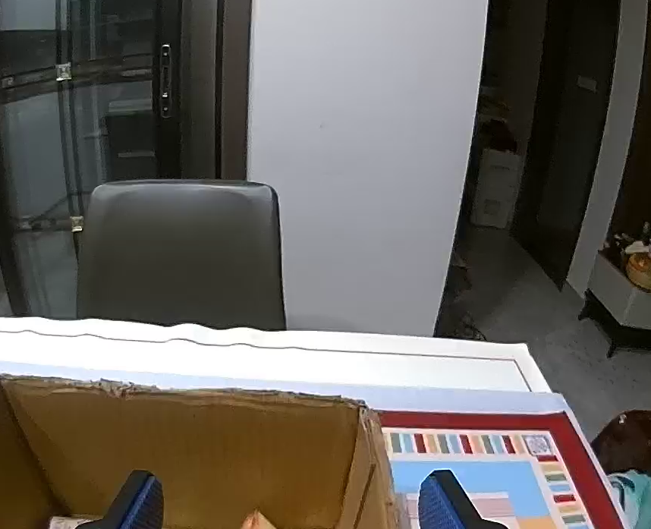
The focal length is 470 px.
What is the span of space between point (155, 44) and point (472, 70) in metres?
0.846

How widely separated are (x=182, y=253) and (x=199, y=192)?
0.111m

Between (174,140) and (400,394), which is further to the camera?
(174,140)

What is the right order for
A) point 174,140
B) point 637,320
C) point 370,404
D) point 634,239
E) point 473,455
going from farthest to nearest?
1. point 634,239
2. point 637,320
3. point 174,140
4. point 370,404
5. point 473,455

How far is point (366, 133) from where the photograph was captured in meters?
1.187

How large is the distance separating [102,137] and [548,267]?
101.62 inches

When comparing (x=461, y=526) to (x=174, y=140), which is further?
(x=174, y=140)

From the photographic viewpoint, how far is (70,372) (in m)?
0.466

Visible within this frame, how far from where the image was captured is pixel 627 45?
1838 mm

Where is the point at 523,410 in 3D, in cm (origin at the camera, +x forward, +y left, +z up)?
(47.4, -22.6, -15.5)

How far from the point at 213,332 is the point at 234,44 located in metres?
0.843

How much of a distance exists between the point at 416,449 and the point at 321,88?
0.959 m

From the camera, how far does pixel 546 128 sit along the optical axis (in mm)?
2862

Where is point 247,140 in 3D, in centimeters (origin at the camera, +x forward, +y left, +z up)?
(119.8, 19.8, 33.1)

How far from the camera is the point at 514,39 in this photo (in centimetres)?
309.5

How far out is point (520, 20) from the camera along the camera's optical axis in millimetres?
2988

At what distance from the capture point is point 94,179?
133.9 centimetres

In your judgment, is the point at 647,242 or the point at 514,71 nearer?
the point at 647,242

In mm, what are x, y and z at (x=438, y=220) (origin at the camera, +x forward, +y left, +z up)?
(1292, -318, 130)

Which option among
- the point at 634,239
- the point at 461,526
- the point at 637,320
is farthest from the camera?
the point at 634,239

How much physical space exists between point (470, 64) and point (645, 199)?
1517 mm

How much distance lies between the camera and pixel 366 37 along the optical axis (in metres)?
1.081

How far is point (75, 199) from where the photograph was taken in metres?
1.364
